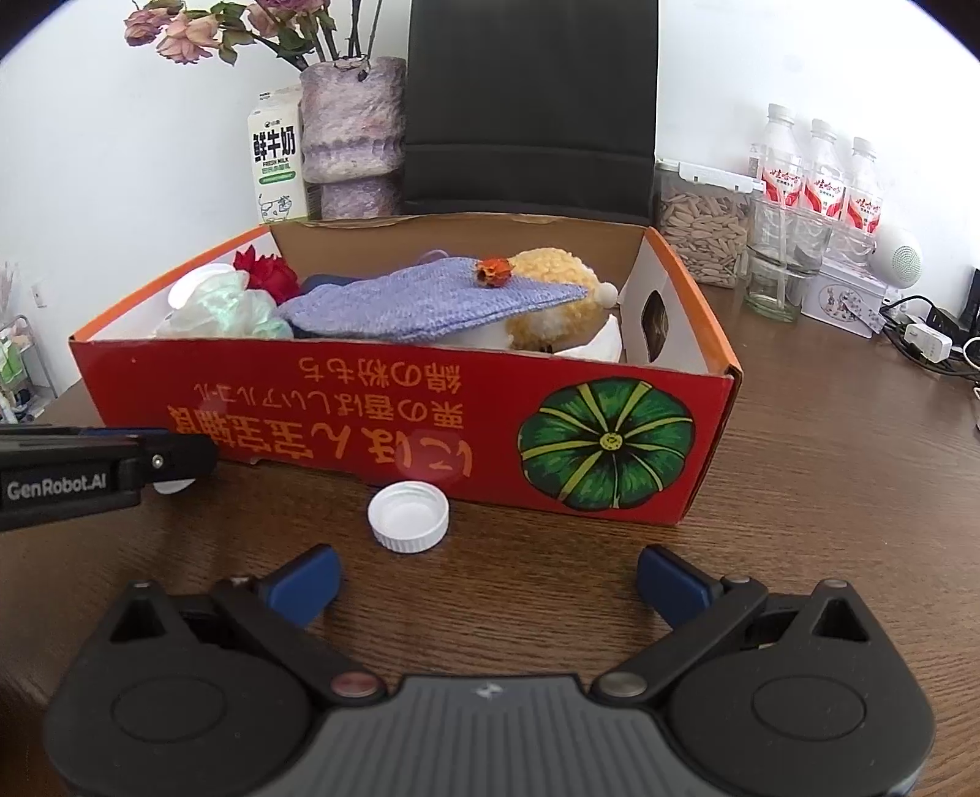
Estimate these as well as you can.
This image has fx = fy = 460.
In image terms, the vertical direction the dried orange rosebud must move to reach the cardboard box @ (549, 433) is down.
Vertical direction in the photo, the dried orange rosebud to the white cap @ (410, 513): down.
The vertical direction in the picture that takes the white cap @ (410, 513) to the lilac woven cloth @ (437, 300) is up.
